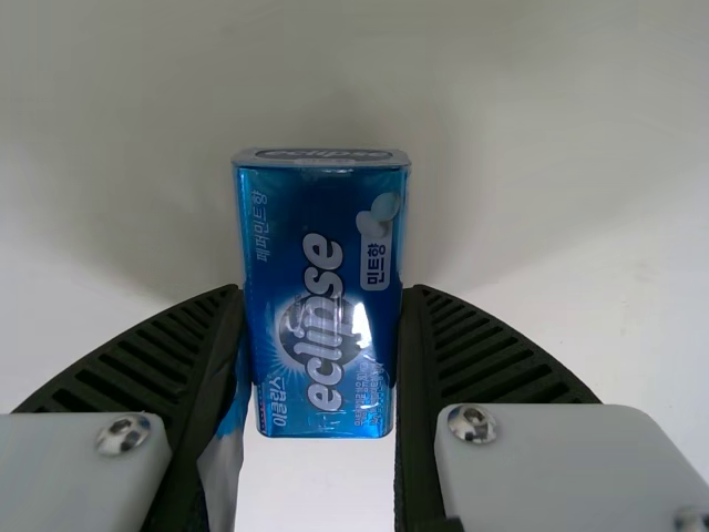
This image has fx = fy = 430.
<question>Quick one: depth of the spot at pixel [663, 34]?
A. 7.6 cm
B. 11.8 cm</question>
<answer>B</answer>
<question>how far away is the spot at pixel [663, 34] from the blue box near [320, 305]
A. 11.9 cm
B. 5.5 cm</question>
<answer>A</answer>
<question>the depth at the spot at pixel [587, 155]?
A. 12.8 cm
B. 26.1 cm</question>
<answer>A</answer>
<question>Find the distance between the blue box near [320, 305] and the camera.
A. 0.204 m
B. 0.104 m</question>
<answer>B</answer>
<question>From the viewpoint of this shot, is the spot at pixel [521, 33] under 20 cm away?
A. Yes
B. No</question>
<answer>A</answer>
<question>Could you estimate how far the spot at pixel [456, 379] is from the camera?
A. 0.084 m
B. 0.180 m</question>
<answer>A</answer>
